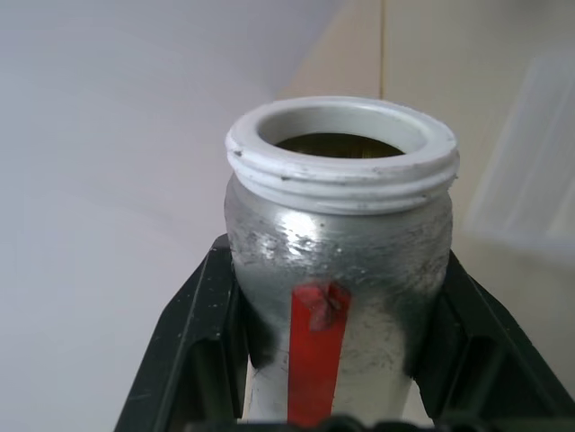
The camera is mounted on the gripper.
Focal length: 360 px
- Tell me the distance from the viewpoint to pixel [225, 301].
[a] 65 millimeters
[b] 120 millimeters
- a
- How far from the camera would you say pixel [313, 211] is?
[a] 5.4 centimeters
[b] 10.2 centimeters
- a
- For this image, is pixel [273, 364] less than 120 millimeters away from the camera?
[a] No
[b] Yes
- b
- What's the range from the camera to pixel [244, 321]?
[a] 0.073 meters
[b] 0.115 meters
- a
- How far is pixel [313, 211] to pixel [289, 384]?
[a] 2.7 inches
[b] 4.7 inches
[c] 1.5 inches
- c
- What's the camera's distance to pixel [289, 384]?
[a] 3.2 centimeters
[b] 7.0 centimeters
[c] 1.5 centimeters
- b
